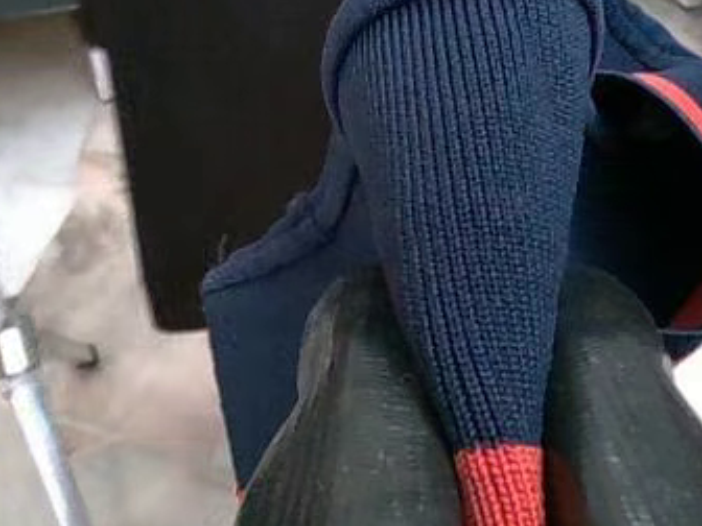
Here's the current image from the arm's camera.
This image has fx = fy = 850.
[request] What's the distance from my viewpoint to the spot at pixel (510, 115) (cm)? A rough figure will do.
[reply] Approximately 7 cm
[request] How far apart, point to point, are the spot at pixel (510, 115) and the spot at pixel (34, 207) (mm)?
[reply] Approximately 1187 mm
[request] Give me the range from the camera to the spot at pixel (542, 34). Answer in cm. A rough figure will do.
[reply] Approximately 7 cm
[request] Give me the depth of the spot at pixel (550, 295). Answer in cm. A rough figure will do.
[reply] Approximately 7 cm
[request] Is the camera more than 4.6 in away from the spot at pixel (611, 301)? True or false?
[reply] False
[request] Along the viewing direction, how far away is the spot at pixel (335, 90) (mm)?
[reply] Approximately 87 mm
